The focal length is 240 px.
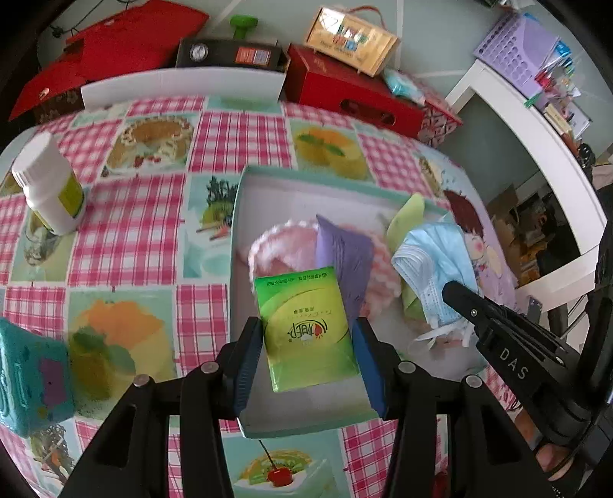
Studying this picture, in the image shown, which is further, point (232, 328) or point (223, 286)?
point (223, 286)

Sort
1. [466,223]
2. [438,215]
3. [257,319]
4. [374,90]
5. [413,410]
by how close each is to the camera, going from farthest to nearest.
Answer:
1. [374,90]
2. [466,223]
3. [438,215]
4. [257,319]
5. [413,410]

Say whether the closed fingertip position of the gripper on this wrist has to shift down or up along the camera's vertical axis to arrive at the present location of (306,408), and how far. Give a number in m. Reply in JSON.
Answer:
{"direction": "down", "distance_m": 0.083}

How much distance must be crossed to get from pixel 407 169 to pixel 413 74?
54.4 cm

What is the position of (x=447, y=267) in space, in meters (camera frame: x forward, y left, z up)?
(0.158, -0.109, -0.003)

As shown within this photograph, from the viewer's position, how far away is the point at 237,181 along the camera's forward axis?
233 mm

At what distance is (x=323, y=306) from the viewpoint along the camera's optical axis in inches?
4.77

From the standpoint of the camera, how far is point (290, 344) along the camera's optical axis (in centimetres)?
11.2

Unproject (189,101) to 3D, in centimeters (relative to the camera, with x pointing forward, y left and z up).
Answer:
(25.7, 17.4, 24.1)

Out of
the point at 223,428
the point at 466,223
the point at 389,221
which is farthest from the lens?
the point at 466,223

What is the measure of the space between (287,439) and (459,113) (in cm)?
114.0

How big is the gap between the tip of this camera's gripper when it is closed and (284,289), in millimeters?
25

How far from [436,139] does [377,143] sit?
1.417ft

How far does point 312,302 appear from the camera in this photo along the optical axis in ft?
0.397

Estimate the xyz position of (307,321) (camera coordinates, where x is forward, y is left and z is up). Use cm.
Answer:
(11.7, -0.1, -2.9)

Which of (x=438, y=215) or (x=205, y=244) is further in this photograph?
(x=438, y=215)

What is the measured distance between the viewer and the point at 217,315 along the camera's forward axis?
6.96 inches

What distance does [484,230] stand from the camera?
14.50 inches

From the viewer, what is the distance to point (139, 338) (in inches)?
5.75

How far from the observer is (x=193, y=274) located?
0.600 feet

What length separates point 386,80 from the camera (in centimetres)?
44.6

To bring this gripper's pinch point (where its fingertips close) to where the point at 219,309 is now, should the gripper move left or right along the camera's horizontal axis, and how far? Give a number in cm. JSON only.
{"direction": "left", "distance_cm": 7.0}

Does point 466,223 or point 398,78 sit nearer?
point 466,223

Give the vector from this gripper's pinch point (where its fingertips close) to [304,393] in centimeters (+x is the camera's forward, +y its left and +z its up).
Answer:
(4.0, 0.0, -7.1)

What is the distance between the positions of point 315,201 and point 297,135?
12.0 cm

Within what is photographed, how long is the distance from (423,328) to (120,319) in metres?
0.298

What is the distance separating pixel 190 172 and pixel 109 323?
0.172 metres
